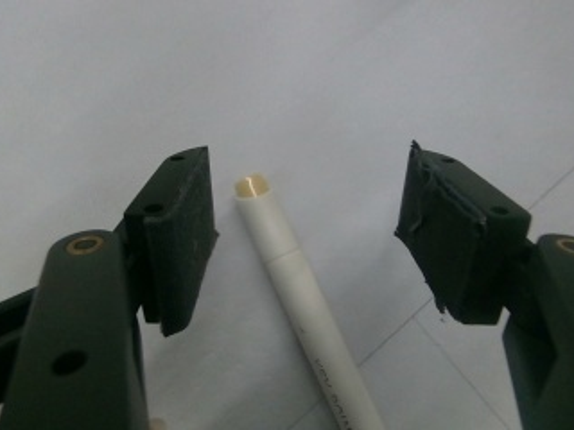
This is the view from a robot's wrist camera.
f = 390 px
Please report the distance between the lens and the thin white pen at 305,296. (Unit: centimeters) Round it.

13 centimeters

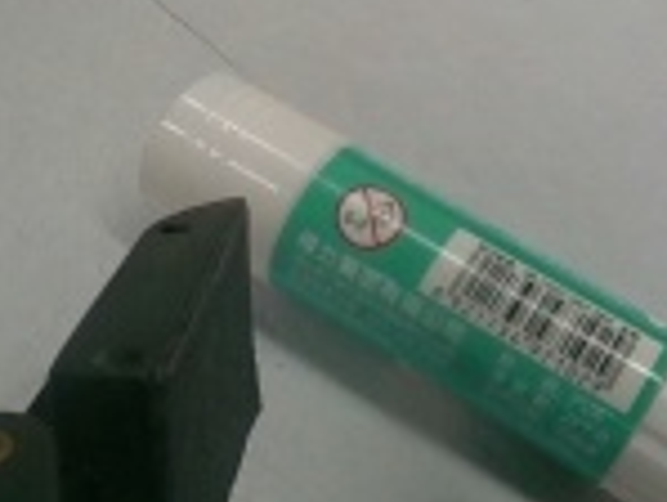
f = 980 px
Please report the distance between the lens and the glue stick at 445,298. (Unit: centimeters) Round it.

14 centimeters

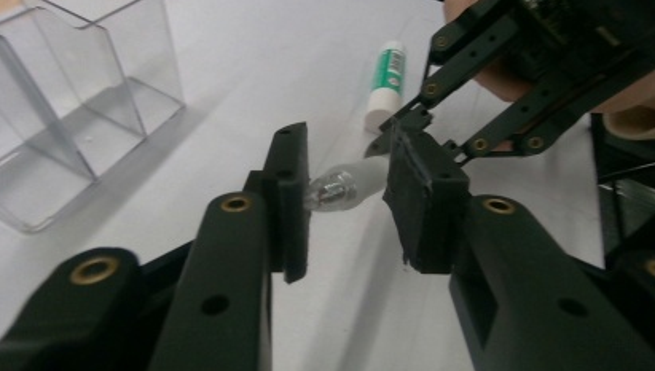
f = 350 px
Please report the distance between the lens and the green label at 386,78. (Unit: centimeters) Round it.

27 centimeters

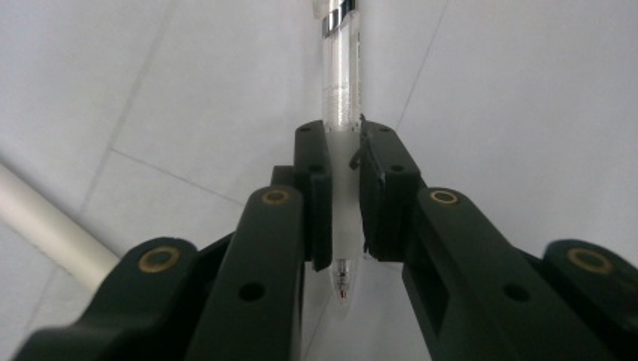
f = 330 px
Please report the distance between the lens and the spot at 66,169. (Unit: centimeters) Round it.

12 centimeters

